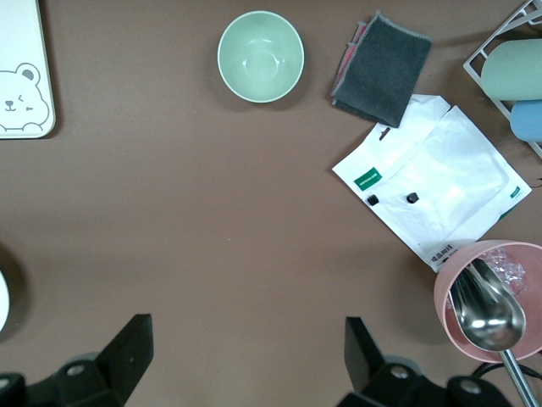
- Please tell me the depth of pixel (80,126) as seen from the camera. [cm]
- 50.9 cm.
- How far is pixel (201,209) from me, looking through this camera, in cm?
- 53.9 cm.
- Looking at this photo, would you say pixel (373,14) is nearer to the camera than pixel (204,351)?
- Yep.
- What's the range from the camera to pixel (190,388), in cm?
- 60.6 cm.
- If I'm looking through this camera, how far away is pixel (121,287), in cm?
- 56.3 cm.
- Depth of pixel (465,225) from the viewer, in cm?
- 54.8 cm.
